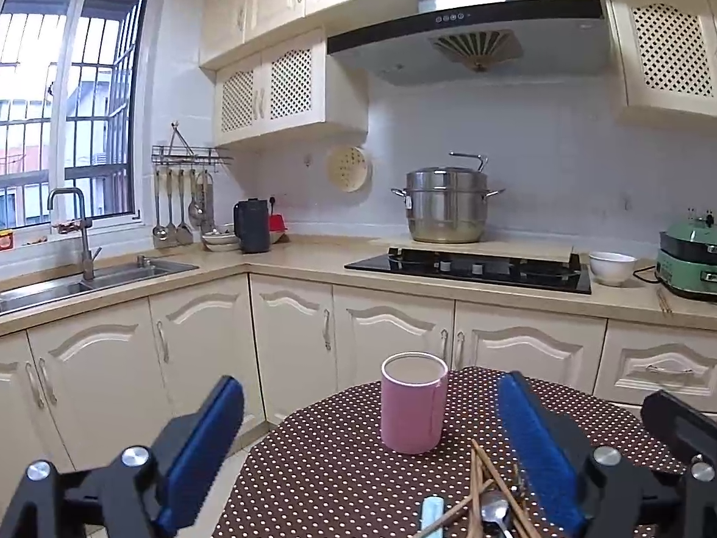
Query: Suppose the wrist-camera picture is spun 180 degrees. Of the pink cup at x=408, y=401 or the black hob at x=567, y=277, which ends up closer to the image's bottom?
Result: the black hob
Query: Hit the black hob at x=567, y=277 sideways toward the nearest side edge of the frame. Which way is that, right or left?
Result: right
Query: Pushing the black hob at x=567, y=277 away from the pink cup at x=408, y=401: left or right, camera view?
Result: right
